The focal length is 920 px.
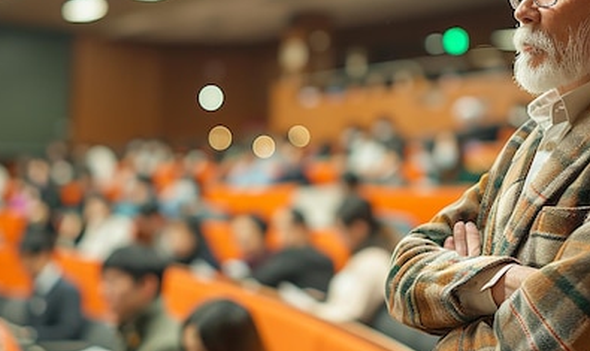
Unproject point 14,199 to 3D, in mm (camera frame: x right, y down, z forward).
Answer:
(-3628, 305, 12110)

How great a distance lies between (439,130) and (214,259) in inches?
283

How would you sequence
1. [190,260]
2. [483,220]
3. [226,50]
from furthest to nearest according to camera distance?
[226,50] > [190,260] > [483,220]

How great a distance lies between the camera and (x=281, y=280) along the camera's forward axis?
15.5ft

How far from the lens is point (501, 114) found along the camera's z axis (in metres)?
11.6

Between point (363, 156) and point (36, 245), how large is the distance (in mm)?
5188

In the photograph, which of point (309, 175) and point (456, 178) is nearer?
point (456, 178)

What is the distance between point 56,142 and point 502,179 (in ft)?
53.0

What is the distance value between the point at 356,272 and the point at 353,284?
91 mm

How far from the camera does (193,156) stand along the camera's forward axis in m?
14.9

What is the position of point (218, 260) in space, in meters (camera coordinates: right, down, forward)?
(-0.50, 0.56, 6.12)

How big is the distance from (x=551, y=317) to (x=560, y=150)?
0.27 m

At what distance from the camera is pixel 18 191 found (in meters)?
12.6

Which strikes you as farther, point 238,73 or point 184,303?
point 238,73

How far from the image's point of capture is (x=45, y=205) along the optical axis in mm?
10618

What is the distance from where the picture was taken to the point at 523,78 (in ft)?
4.73

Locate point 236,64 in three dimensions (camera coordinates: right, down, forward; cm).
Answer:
(-123, -234, 1947)

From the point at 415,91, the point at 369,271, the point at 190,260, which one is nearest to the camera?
the point at 369,271

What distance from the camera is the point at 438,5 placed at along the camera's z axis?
14.5m

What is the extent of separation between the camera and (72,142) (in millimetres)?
17261

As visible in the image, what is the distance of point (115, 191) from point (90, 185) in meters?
0.53

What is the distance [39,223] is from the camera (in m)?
8.61

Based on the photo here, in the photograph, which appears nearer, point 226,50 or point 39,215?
point 39,215
